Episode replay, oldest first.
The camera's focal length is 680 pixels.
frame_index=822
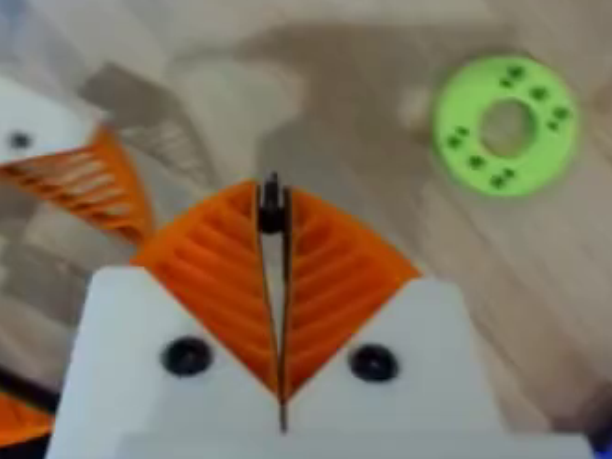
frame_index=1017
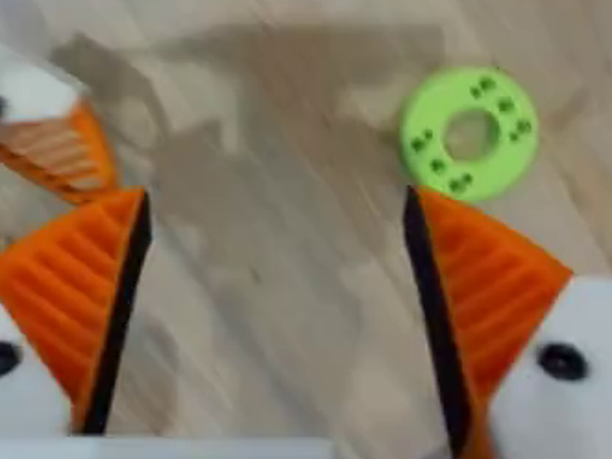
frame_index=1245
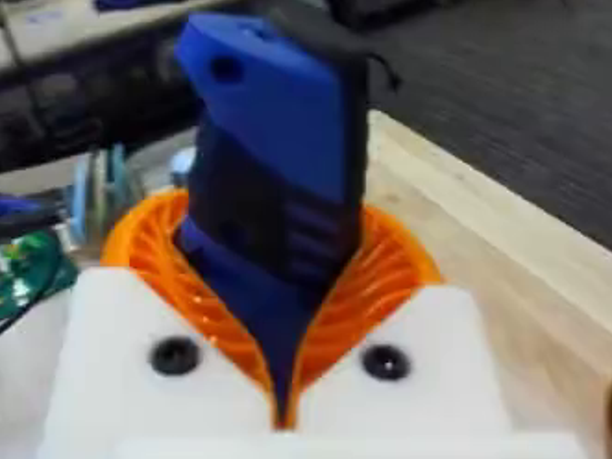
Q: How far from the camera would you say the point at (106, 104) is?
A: Roughly 281.2 cm.
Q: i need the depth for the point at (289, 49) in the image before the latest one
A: Roughly 42.8 cm.
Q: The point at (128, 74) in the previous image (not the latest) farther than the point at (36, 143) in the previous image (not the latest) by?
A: Roughly 15.5 cm.
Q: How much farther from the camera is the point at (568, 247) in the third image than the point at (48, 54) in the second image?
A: 33.3 cm.
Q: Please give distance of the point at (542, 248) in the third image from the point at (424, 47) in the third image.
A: Roughly 319.1 cm.
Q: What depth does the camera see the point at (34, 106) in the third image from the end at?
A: Roughly 26.5 cm.
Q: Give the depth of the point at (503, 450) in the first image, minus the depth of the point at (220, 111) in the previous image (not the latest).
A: -32.4 cm.
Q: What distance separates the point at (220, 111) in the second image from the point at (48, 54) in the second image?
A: Roughly 11.4 cm.
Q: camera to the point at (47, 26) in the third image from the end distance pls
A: Roughly 42.3 cm.
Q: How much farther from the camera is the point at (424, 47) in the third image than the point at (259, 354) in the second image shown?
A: 326.1 cm.
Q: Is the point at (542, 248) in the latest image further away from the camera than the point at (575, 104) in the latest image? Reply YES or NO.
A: NO.
